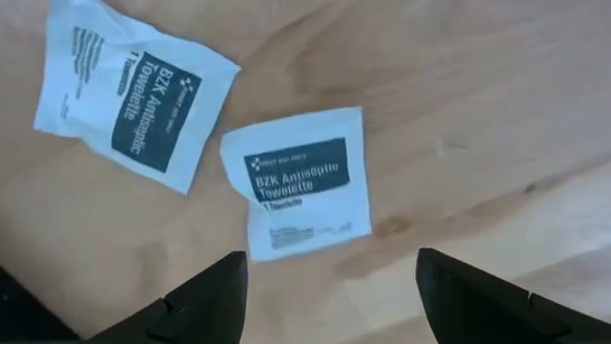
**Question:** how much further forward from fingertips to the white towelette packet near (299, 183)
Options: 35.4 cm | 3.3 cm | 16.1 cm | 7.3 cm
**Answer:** 3.3 cm

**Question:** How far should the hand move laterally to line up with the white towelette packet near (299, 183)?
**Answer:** 0.9 cm left

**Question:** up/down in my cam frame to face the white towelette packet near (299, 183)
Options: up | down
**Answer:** up

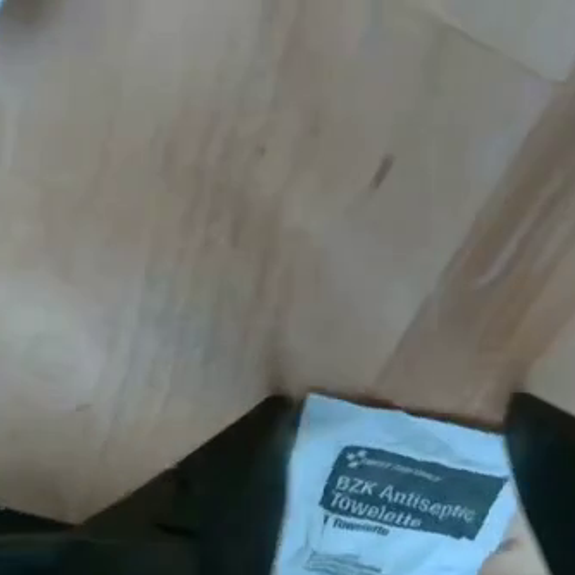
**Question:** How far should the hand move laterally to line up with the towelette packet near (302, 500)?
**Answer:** 1.8 cm left

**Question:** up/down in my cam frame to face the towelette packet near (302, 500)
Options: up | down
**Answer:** down

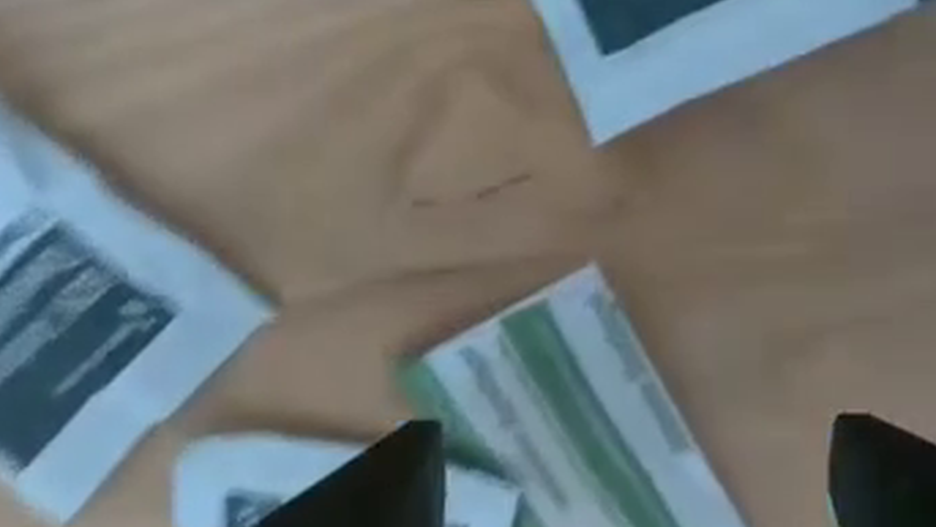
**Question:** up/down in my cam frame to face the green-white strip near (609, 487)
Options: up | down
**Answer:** down

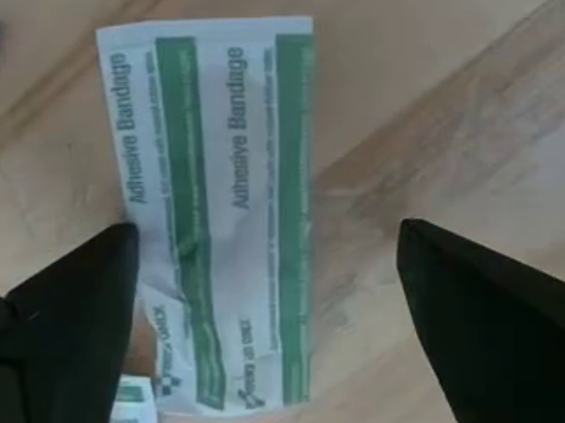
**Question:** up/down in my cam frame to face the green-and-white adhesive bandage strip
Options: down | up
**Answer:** up

